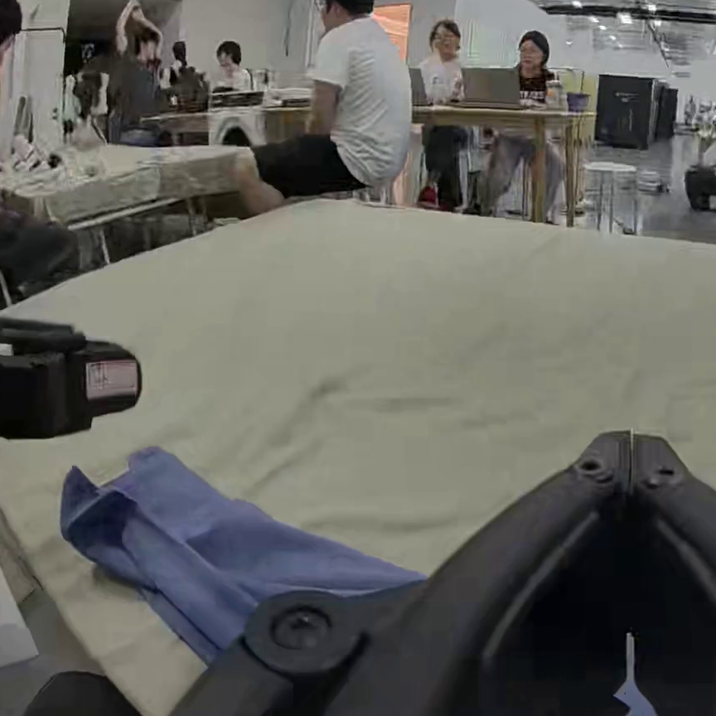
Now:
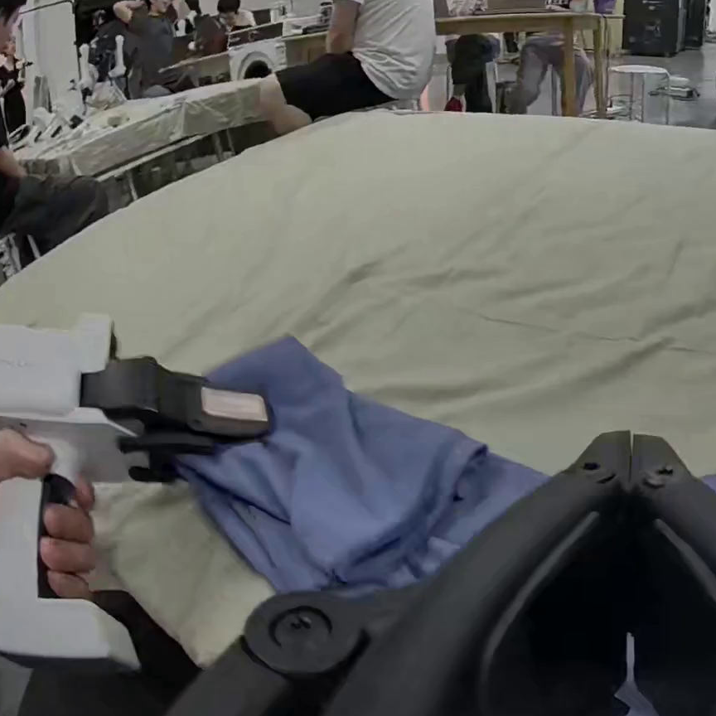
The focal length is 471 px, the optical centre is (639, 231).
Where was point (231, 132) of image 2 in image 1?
[205, 198]
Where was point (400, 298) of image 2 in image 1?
[366, 419]
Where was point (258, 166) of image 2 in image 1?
[229, 247]
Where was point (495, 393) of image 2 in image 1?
[459, 526]
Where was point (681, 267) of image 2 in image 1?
[641, 397]
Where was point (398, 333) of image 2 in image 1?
[363, 457]
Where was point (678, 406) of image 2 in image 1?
hidden
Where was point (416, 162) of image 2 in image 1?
[384, 264]
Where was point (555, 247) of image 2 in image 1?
[518, 372]
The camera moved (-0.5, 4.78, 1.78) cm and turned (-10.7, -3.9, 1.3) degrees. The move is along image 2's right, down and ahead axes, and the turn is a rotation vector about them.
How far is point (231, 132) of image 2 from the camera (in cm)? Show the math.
Same point in image 1: (205, 198)
Lens distortion: too large to triangulate
Estimated depth ~ 163.1 cm
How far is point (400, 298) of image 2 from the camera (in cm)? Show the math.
Same point in image 1: (366, 419)
Lens distortion: too large to triangulate
Estimated depth ~ 41.9 cm
